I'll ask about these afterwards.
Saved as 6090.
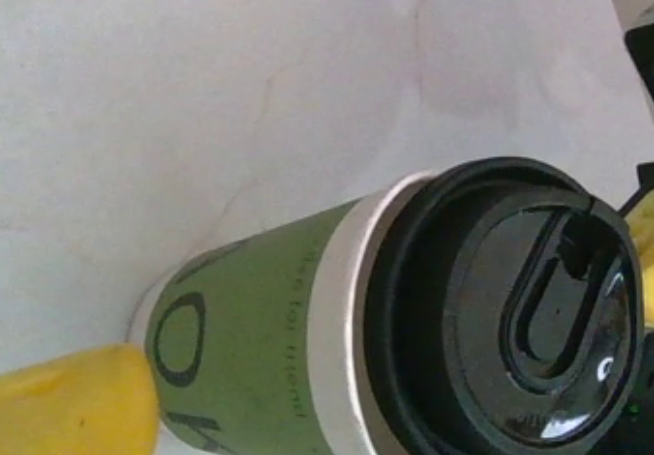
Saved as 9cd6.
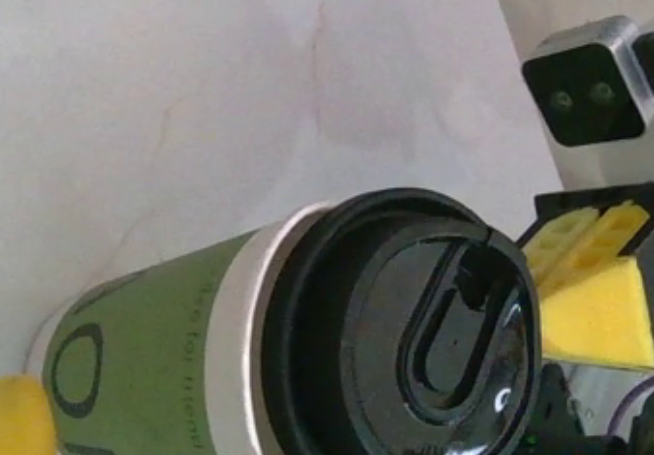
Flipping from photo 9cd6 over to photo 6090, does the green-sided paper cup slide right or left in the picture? right
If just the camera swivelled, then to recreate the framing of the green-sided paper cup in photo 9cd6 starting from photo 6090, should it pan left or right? right
